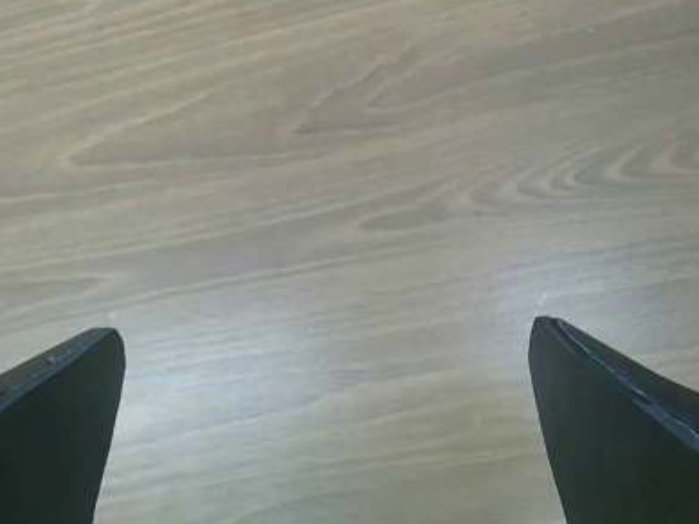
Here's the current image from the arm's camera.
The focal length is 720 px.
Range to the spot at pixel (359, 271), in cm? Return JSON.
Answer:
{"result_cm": 36.0}
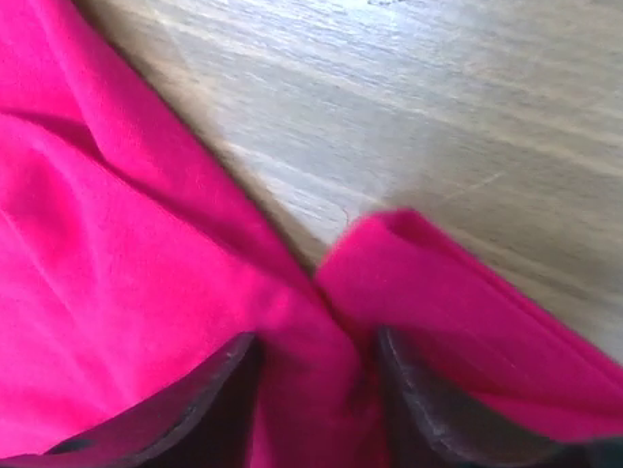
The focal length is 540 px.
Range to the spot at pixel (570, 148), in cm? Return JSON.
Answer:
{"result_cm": 11.4}
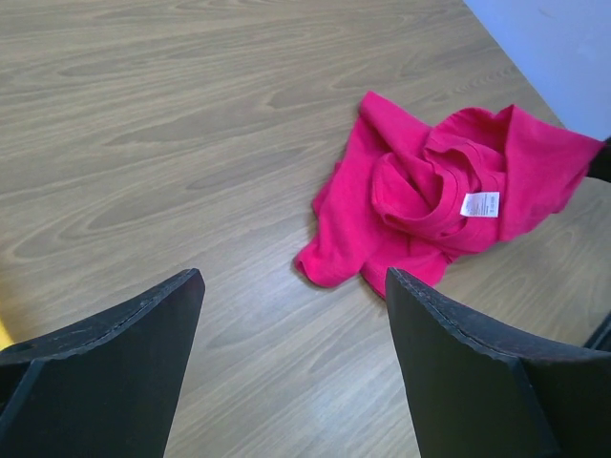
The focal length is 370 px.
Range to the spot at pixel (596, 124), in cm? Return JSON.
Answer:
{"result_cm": 67.5}
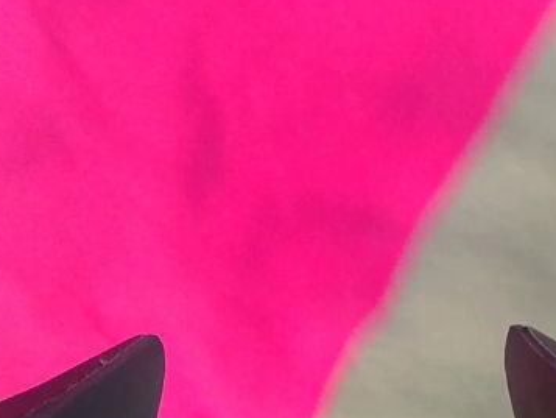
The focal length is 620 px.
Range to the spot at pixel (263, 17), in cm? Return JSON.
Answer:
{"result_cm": 19.9}
